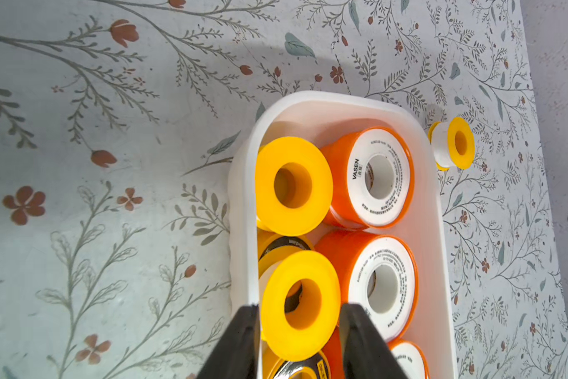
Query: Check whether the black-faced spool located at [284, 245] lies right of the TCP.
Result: No.
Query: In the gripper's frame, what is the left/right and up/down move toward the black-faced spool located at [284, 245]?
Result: Left 0.016 meters and down 0.043 meters.
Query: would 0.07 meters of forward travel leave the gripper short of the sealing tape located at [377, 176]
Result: Yes.
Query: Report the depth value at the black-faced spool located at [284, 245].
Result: Roughly 0.186 meters.
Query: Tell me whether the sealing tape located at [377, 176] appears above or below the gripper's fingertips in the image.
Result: Above.
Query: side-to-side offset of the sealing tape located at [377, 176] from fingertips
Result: Right 0.056 meters.
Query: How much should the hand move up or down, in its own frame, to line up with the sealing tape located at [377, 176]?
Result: Down 0.024 meters.
